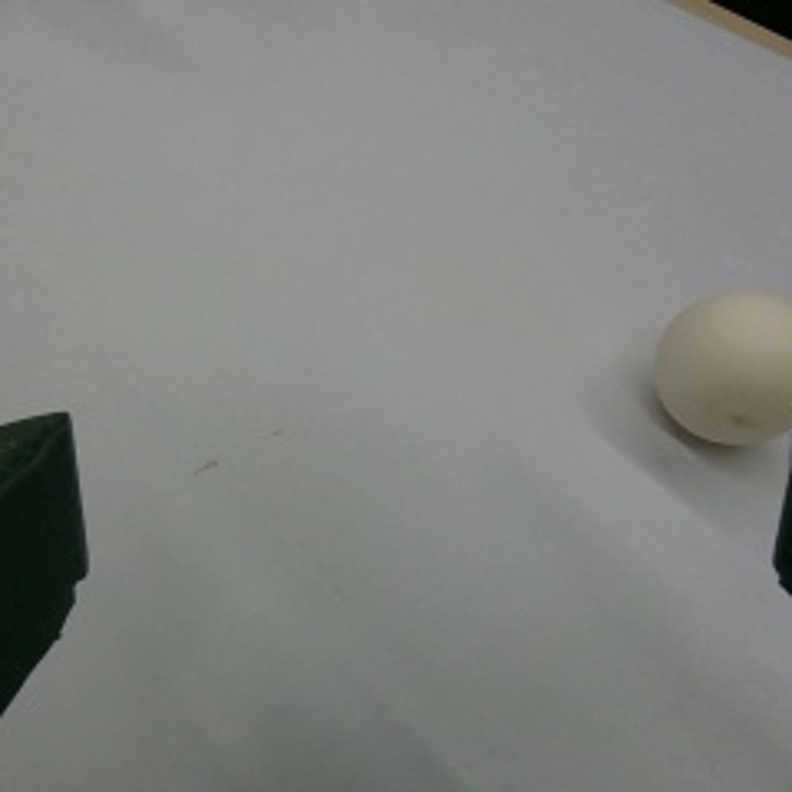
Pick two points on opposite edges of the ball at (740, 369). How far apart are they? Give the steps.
True size ≈ 3.8 cm
Endpoints: (740, 292), (740, 443)
Size in pixels = 443 - 292 = 151 px
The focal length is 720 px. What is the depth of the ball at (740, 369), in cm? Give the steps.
Distance = focal length * true size / size in pixels = 720 * 3.8 / 151 = 18.1 cm
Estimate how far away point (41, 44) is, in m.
0.272
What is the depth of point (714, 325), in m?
0.178
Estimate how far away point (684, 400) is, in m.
0.182
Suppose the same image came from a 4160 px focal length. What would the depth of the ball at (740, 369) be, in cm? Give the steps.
Distance = focal length * true size / size in pixels = 4160 * 3.8 / 151 = 104.7 cm
